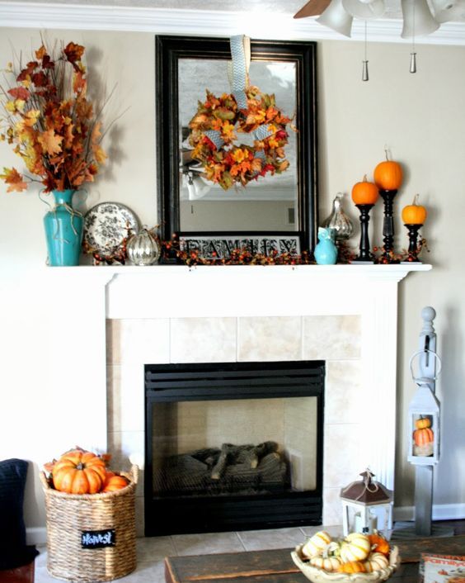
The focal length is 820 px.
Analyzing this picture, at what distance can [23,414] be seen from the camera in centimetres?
379

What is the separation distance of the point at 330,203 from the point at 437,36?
0.99 meters

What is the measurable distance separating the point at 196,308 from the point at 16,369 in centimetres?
88

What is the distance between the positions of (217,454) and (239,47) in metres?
1.98

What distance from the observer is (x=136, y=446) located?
153 inches

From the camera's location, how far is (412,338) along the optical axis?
13.6 feet

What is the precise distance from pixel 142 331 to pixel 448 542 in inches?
68.4

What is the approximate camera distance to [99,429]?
12.4 feet

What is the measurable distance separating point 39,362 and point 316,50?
1.98m

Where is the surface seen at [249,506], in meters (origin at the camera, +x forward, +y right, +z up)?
(4.04, 0.08, -1.06)

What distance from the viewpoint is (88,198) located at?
3.81 m

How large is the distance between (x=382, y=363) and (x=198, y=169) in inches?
51.5

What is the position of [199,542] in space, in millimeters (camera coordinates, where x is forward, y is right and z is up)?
(3846, -153, -1173)

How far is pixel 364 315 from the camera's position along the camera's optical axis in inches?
159

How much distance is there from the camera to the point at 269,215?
3930 mm

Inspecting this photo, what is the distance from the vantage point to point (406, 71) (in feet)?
13.4

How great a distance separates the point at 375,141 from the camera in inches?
160

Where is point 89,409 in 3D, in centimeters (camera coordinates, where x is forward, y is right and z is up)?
(378, -66, -54)
